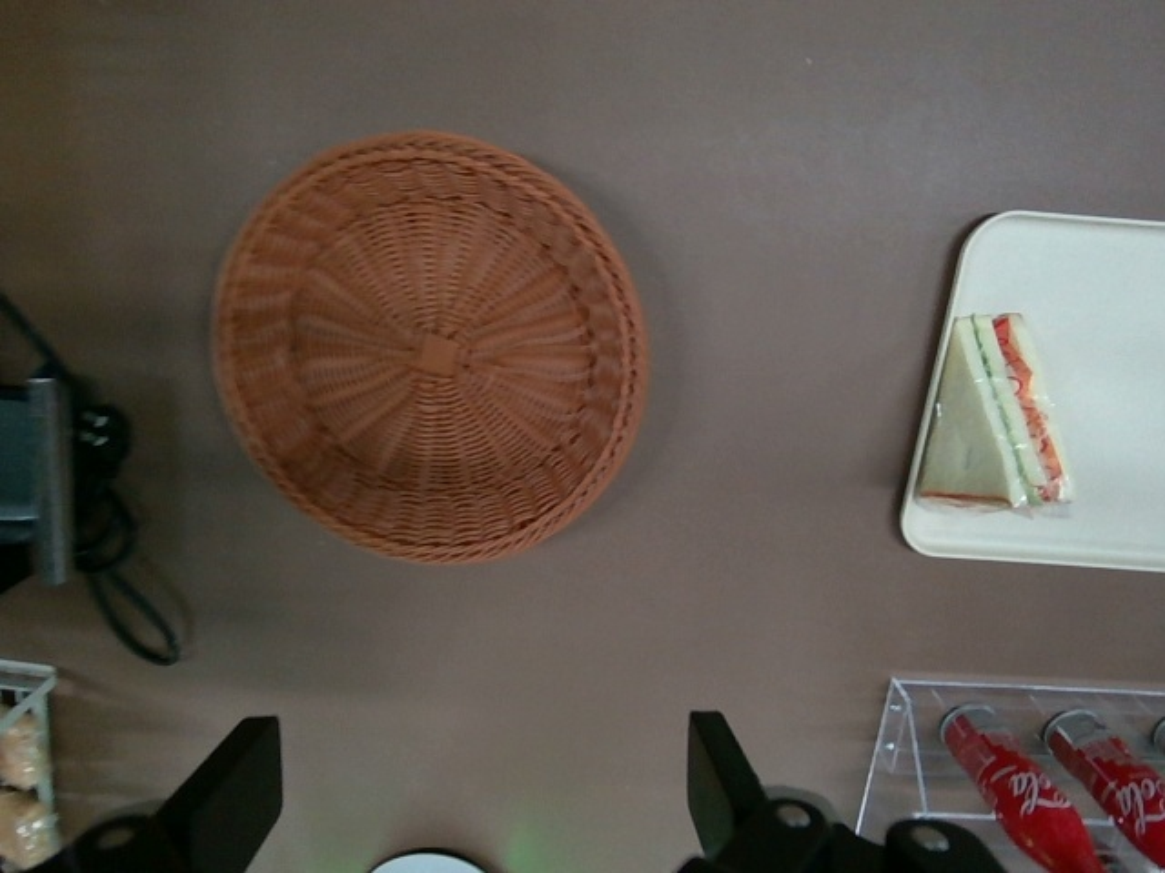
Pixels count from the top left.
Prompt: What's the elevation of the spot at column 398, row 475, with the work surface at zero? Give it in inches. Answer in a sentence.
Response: Measured up from the work surface, the spot at column 398, row 475 is at 0.7 in.

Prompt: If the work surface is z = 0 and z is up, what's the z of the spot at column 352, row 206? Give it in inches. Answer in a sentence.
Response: Relative to the work surface, the height of the spot at column 352, row 206 is 1.0 in.

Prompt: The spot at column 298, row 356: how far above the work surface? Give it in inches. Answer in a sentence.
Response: The spot at column 298, row 356 is 0.7 in above the work surface.

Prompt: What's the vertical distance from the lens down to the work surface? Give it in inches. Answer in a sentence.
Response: The lens's height over the work surface is 20.8 in.

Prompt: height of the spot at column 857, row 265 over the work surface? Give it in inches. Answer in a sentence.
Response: The spot at column 857, row 265 is 0.0 in above the work surface.

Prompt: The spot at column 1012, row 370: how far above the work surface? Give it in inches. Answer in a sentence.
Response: Relative to the work surface, the height of the spot at column 1012, row 370 is 1.5 in.

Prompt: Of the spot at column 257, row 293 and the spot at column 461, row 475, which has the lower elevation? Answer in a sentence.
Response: The one that's lower is the spot at column 461, row 475.

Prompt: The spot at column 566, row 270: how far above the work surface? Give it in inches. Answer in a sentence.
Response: Measured up from the work surface, the spot at column 566, row 270 is at 0.7 in.

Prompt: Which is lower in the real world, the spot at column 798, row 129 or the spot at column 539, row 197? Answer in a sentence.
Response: The one that's lower is the spot at column 798, row 129.

